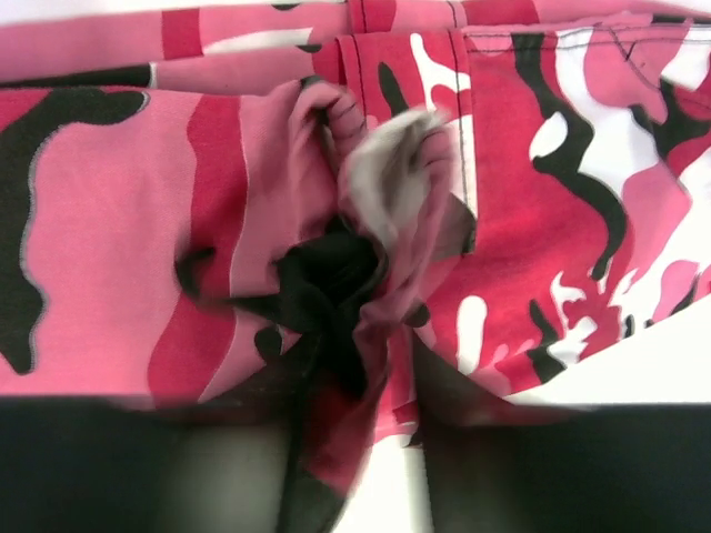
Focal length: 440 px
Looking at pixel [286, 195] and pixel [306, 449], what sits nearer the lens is pixel [306, 449].
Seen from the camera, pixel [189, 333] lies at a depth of 19.2 centimetres.
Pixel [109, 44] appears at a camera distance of 17.8 centimetres.
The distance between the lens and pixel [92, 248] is 18.3 centimetres.
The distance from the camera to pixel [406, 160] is 17.3 centimetres.
